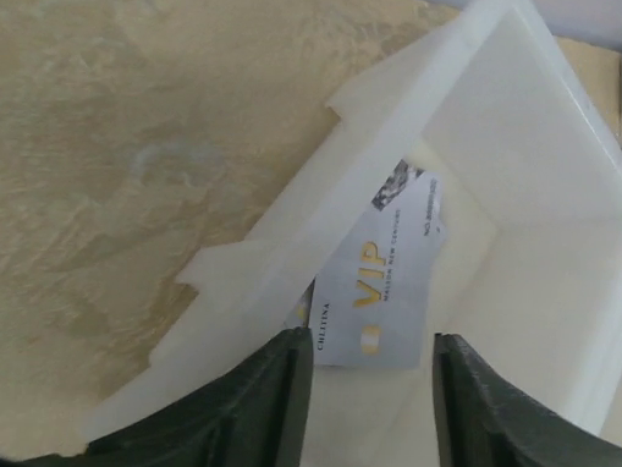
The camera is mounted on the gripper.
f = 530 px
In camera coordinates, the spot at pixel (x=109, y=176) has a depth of 18.1 centimetres.
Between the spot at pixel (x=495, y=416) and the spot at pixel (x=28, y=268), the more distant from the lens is the spot at pixel (x=28, y=268).
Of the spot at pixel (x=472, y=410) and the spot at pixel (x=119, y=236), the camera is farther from the spot at pixel (x=119, y=236).
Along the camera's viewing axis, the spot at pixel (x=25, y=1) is 17.5 centimetres out.
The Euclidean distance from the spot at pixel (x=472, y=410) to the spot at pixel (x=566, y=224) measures 16.2 centimetres.
